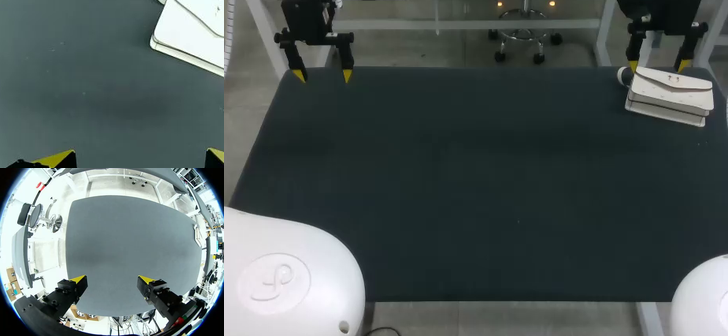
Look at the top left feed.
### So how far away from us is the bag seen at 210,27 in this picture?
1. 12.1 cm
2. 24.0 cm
2.

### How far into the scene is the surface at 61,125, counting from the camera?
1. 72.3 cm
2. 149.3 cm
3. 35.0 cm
3.

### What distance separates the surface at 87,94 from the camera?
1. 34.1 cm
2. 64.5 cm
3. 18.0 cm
1.

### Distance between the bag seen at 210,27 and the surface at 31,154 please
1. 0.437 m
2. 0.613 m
1.

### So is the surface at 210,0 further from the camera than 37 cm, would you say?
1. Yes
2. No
2.

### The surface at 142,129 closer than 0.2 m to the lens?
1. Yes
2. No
2.

